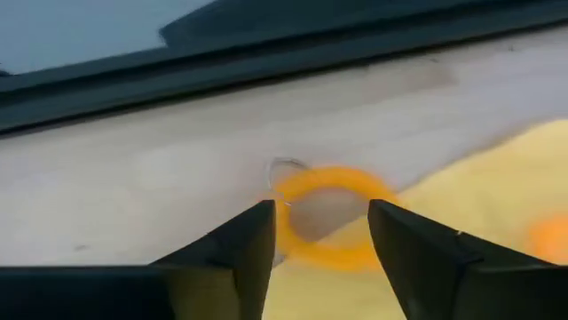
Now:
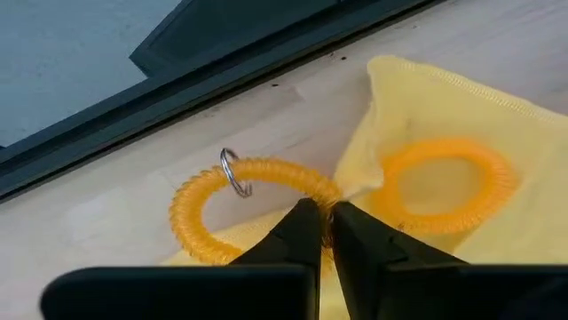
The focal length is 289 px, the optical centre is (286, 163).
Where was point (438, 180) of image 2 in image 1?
out of view
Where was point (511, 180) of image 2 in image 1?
out of view
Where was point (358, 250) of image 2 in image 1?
on the gripper
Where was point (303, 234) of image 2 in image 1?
on the gripper
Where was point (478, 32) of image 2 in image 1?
out of view
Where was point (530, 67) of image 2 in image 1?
out of view
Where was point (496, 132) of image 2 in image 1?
out of view
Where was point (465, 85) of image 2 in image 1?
out of view
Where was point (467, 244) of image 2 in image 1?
out of view
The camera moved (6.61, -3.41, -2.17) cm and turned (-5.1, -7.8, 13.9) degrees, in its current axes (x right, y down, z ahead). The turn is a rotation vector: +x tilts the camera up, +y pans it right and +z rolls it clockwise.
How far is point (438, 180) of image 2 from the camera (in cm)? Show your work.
In image 1: out of view, so can't triangulate
Depth by eye ≈ 12.0 cm
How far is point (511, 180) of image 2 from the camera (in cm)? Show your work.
In image 1: out of view, so can't triangulate
Depth by eye ≈ 11.6 cm
